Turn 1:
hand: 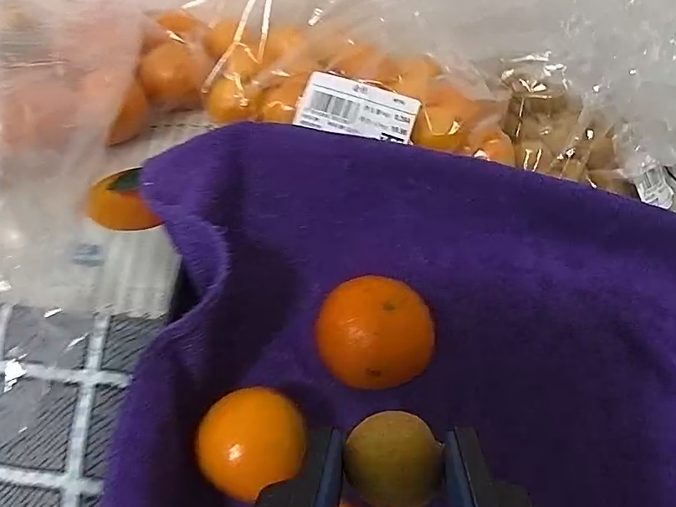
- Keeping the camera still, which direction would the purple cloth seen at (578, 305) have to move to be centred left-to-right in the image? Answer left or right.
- Left
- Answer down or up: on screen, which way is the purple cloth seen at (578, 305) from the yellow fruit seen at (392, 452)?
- Up
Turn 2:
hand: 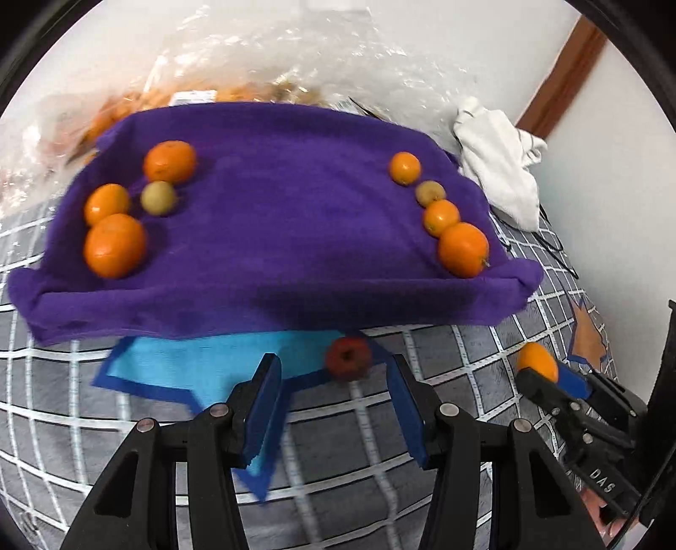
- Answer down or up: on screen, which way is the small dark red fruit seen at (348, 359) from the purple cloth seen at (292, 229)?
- Down
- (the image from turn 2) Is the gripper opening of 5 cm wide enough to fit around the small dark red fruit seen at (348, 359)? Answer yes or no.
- Yes
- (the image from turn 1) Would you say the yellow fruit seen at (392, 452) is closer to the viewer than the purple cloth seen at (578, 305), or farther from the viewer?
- Closer
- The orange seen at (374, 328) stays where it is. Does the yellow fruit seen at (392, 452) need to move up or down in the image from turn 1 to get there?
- Up
